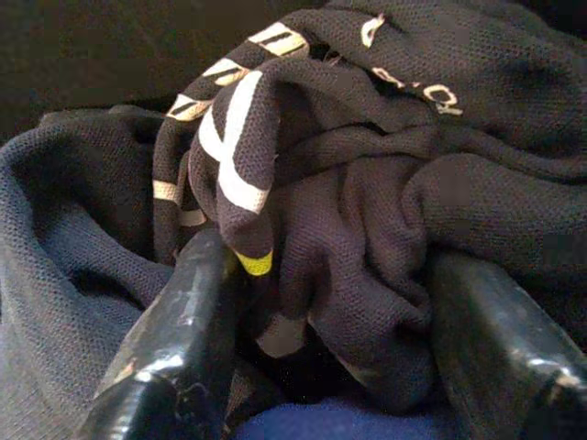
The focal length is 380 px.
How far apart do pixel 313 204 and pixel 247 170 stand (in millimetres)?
23

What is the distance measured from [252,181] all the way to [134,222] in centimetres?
5.0

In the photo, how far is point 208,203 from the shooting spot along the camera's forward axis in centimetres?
9.0

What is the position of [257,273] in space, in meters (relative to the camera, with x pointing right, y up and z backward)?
(-0.009, -0.012, -0.084)

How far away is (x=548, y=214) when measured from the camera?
2.76 inches

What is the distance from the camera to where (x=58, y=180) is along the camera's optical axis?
89mm

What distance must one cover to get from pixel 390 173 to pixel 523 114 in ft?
0.10

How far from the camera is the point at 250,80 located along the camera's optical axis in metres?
0.07

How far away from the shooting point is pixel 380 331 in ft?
0.26

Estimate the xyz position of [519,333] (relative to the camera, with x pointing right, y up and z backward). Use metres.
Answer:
(0.036, -0.019, -0.060)

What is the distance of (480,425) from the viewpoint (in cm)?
6.7

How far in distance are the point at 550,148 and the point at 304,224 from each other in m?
0.05

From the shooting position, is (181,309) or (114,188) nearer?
(181,309)

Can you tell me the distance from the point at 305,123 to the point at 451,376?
6.4cm

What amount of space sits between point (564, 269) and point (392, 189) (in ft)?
0.12

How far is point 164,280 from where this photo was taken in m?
0.09

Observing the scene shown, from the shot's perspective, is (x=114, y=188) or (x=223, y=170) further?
(x=114, y=188)

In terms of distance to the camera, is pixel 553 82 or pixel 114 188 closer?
pixel 553 82

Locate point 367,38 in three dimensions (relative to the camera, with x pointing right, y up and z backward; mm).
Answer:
(14, 37, -76)

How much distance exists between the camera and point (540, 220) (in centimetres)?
7.0

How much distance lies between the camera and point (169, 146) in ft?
0.31
